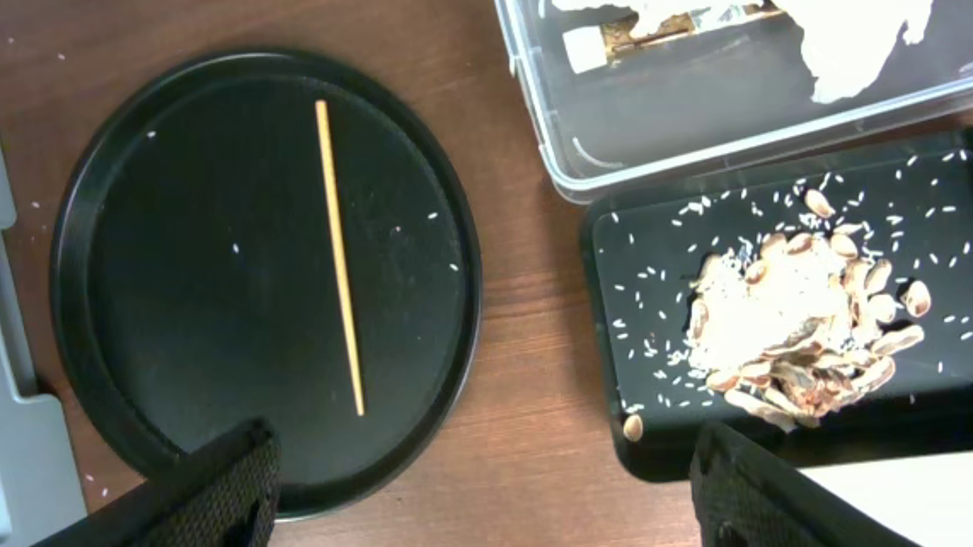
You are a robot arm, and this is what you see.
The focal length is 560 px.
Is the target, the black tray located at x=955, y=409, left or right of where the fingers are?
right

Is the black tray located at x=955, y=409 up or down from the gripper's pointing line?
down

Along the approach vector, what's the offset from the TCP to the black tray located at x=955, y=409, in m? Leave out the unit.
0.206

